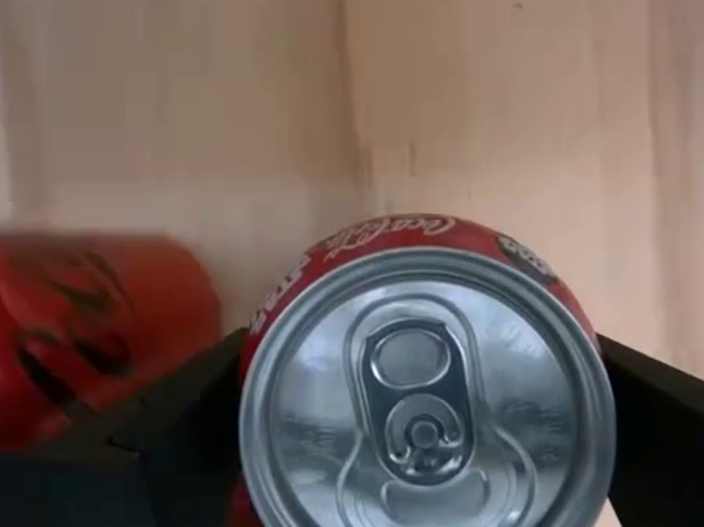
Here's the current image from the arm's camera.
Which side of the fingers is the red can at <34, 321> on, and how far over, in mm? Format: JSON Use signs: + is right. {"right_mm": -73}
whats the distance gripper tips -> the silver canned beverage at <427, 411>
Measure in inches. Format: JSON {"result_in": 1.2}
